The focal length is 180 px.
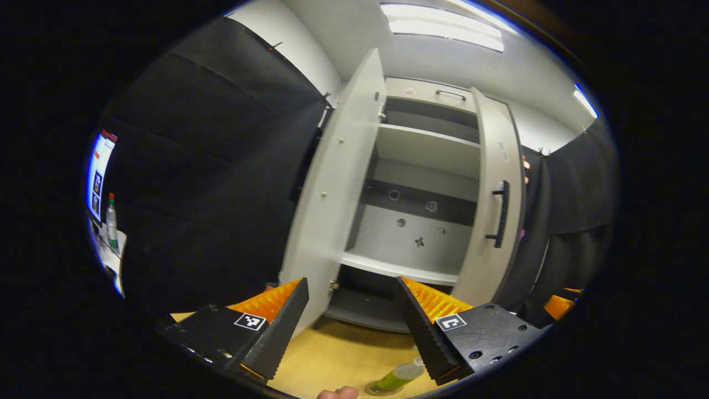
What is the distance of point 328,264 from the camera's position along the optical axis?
323 mm

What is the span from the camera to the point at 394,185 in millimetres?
680

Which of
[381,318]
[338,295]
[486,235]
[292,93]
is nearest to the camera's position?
[486,235]

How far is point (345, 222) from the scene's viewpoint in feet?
1.231

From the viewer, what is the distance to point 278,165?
98.7 cm

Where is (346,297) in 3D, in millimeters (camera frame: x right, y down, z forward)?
(-40, 366, 535)

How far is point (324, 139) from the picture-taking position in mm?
201

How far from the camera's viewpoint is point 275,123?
2.736 ft

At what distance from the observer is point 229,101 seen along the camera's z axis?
18.69 inches

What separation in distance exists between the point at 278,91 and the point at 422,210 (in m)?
1.008

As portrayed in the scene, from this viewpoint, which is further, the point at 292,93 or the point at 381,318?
the point at 292,93

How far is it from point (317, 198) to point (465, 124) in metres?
0.624

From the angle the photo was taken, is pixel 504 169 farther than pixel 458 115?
No

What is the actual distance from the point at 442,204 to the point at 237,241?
96.8 cm

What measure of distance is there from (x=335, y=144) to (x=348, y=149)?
0.058 metres

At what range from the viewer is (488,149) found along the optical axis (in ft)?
1.184

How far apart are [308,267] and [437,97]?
66.3 centimetres

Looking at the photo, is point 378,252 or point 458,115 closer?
point 458,115

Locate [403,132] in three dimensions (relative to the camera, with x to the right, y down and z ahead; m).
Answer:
(0.133, -0.236, 0.479)

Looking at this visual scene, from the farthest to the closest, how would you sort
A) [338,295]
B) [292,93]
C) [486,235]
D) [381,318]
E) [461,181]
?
[292,93], [461,181], [338,295], [381,318], [486,235]

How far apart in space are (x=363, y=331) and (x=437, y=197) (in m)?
0.636

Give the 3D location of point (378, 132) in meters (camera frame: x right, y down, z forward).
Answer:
(0.063, -0.246, 0.515)

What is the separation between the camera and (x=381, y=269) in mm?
397
